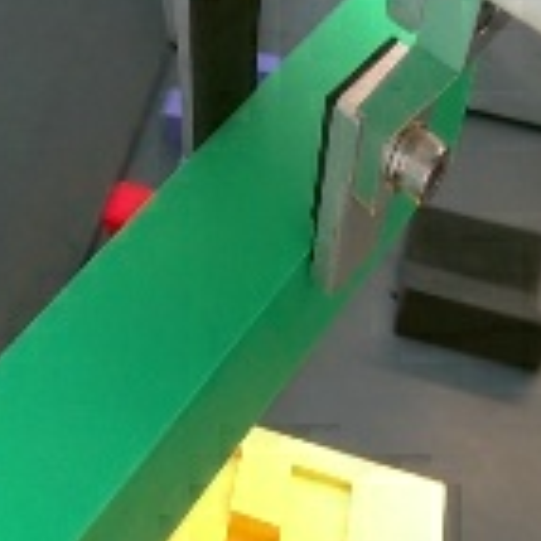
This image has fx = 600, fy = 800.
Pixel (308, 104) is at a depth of 17 centimeters.
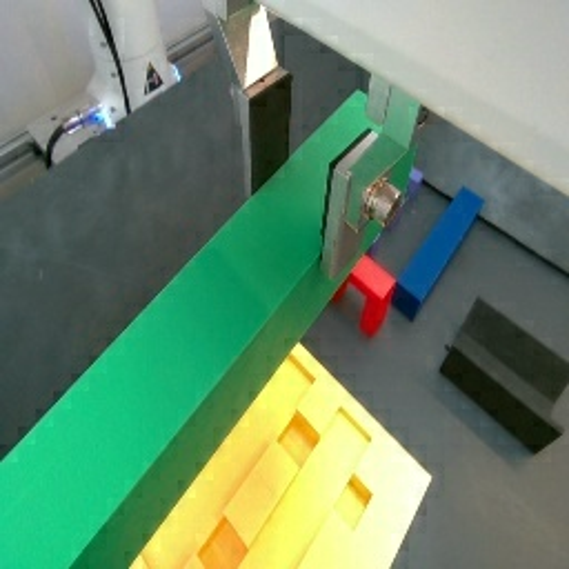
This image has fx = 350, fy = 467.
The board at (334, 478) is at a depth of 34 centimeters.
